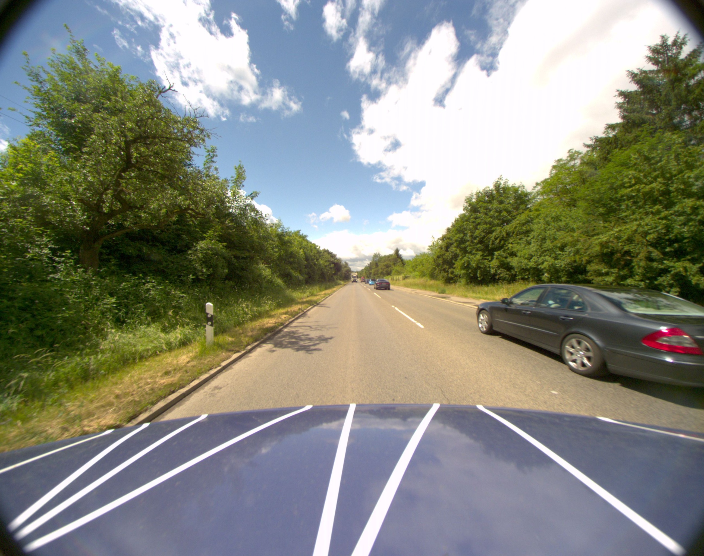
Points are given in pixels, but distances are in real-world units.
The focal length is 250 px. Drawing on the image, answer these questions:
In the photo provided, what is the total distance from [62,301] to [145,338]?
190cm

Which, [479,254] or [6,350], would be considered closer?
[6,350]

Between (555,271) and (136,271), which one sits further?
(555,271)

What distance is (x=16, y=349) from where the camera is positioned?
459 centimetres

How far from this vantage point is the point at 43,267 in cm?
723

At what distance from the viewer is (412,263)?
71.1 meters

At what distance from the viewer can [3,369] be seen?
4.17 meters

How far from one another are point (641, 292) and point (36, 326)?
19.3 m

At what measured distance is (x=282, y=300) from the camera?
1511 cm

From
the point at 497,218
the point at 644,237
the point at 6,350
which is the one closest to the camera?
the point at 6,350

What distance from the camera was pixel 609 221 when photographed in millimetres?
12066

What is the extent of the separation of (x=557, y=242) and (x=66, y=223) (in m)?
21.7

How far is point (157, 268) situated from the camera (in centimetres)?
998

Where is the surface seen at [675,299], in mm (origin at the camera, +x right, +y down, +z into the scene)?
(13278, 754, 10190)

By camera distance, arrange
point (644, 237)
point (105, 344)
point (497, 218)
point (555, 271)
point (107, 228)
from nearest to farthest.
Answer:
point (105, 344) → point (107, 228) → point (644, 237) → point (555, 271) → point (497, 218)

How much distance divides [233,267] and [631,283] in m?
18.9

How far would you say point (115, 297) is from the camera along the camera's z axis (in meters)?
7.05

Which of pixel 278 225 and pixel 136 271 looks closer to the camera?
pixel 136 271

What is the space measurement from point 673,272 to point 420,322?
957cm

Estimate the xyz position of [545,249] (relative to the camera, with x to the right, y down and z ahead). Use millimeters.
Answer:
(12548, -2065, 16135)

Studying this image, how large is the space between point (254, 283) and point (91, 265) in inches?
372

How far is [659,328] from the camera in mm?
2895

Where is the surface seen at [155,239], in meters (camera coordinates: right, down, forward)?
(-8.53, -1.77, 10.66)
